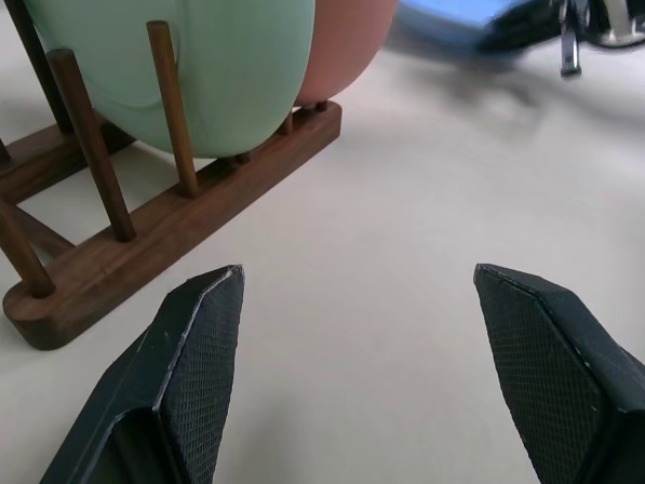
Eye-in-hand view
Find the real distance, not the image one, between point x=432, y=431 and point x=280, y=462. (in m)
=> 0.054 metres
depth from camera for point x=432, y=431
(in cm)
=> 14.8 centimetres
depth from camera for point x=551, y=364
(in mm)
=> 70 millimetres
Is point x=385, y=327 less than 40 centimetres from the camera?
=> yes
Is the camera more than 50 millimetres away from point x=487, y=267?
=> yes
